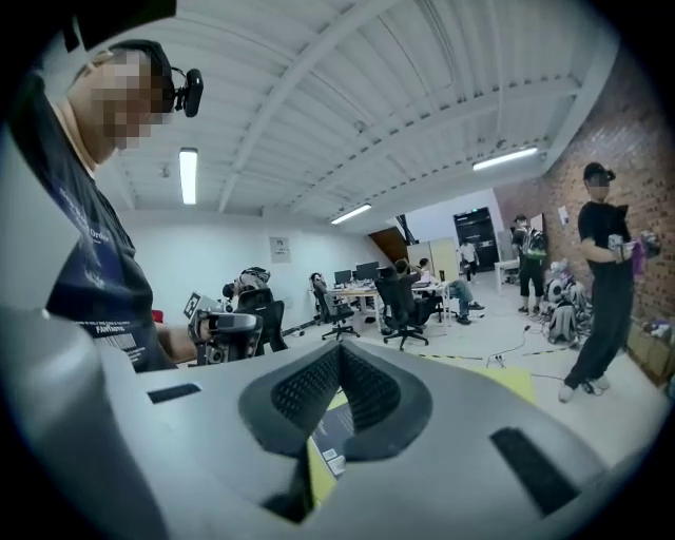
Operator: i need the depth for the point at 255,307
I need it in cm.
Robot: It's 135 cm away.
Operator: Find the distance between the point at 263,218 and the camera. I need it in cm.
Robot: Roughly 335 cm.
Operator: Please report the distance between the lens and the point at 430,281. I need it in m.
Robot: Maybe 2.38 m.
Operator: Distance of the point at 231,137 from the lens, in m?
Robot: I'd estimate 1.40 m.
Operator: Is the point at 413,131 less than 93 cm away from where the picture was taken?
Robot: No
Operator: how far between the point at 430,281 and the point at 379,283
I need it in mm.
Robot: Best guess: 1003 mm.
